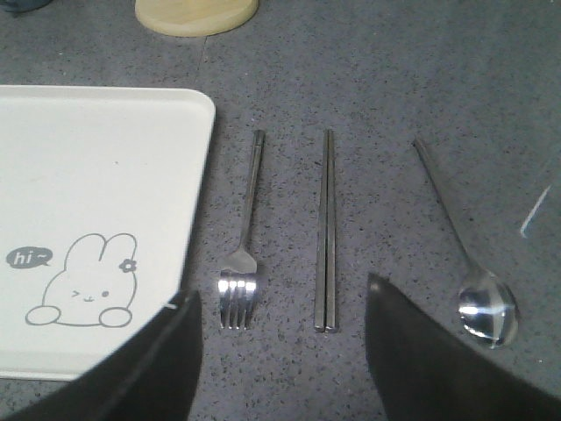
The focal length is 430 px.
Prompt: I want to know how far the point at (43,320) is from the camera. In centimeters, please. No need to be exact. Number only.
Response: 28

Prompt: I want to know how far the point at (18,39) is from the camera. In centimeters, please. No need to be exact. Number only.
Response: 50

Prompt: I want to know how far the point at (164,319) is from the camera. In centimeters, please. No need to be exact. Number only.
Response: 9

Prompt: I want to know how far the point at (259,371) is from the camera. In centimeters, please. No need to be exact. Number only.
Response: 26

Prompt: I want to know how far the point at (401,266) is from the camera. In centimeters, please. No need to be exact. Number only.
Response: 30

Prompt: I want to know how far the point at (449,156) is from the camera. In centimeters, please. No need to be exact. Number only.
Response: 37

